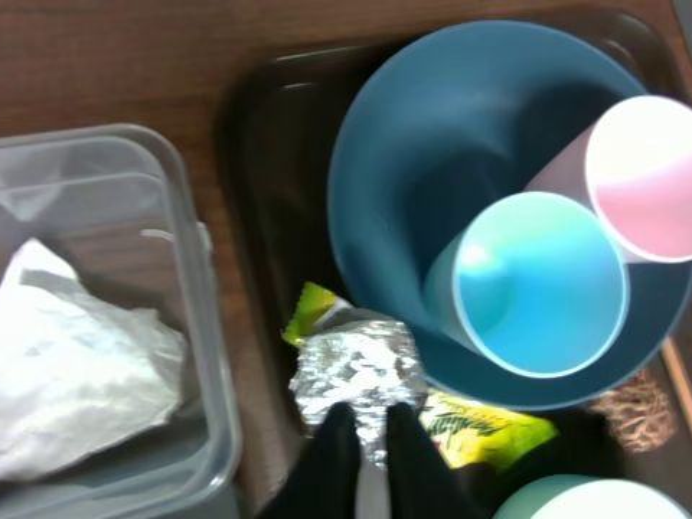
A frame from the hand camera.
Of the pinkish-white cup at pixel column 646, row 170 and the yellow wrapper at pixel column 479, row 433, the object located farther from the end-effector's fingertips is the pinkish-white cup.
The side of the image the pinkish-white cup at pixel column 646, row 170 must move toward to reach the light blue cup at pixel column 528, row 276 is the left.
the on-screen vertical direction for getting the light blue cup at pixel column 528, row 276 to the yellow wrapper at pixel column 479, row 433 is down
